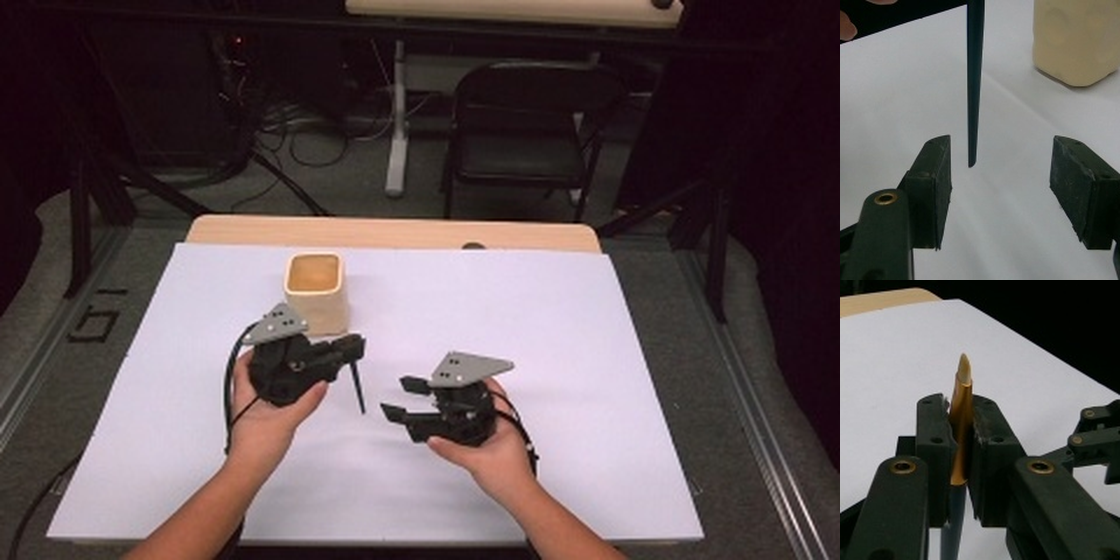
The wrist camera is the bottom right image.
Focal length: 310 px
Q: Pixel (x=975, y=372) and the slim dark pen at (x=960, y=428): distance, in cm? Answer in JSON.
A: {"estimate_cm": 33}
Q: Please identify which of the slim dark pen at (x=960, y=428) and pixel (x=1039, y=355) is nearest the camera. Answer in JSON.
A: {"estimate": "slim dark pen at (x=960, y=428)"}
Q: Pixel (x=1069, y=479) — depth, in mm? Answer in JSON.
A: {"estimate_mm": 73}
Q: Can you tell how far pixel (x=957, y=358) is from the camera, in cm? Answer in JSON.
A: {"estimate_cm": 43}
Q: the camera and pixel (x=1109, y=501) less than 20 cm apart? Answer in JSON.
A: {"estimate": false}
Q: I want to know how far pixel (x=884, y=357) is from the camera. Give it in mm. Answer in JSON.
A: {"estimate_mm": 378}
